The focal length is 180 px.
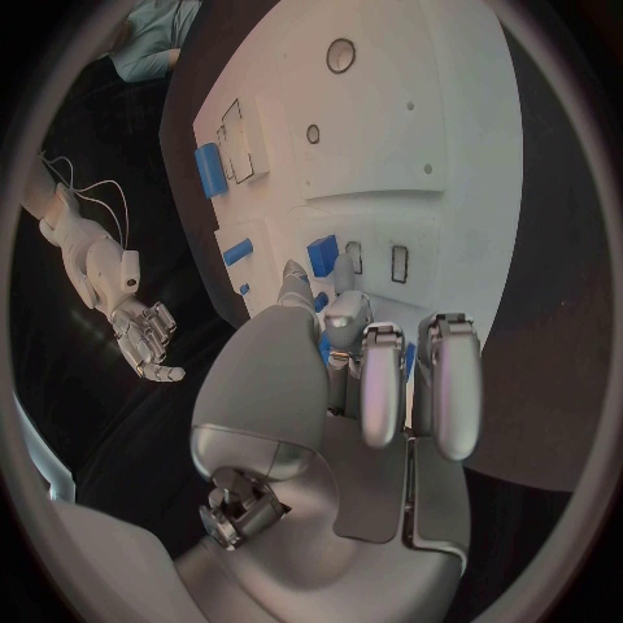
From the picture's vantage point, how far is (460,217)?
8.5 cm

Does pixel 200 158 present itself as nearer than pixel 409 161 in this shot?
No

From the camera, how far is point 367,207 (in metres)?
0.120

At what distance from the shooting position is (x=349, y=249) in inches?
5.56

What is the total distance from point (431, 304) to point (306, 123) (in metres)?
0.151

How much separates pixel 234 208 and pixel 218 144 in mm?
75

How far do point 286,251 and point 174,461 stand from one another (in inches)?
27.44

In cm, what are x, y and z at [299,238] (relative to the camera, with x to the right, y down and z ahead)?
(-1.5, -6.1, 17.5)

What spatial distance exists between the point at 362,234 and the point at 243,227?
0.162 meters

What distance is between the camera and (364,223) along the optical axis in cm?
12.5

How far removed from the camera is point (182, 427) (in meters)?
0.519

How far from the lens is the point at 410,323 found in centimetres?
14.6

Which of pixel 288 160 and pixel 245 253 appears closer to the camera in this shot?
pixel 288 160

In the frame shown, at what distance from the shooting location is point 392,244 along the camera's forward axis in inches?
4.65

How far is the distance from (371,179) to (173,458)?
2.612ft

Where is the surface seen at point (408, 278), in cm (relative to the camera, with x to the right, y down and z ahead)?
(7.0, -2.0, 12.2)

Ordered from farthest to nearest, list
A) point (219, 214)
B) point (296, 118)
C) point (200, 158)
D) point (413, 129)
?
1. point (219, 214)
2. point (200, 158)
3. point (296, 118)
4. point (413, 129)

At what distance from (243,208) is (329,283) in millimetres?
141

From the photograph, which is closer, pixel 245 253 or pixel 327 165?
pixel 327 165

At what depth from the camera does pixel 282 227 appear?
0.605 ft

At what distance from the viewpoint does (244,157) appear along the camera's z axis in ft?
0.470

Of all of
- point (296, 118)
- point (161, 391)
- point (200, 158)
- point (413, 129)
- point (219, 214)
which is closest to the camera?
point (413, 129)

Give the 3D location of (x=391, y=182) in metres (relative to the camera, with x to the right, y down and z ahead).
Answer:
(0.050, -0.067, 0.097)
